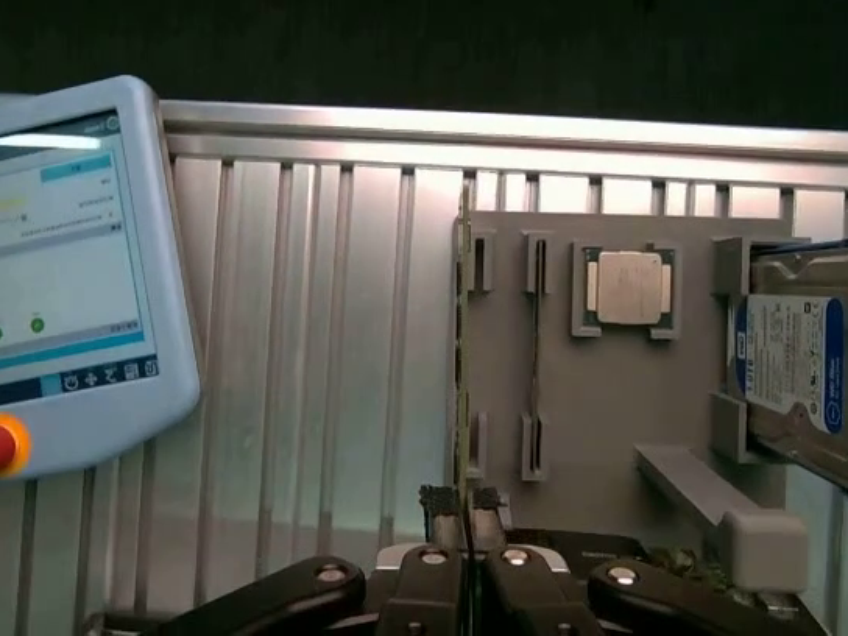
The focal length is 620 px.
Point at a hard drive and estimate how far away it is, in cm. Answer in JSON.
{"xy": [830, 362], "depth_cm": 26.6}
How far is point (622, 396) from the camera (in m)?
0.376
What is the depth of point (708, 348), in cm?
37.5
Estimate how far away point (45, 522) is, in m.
0.398
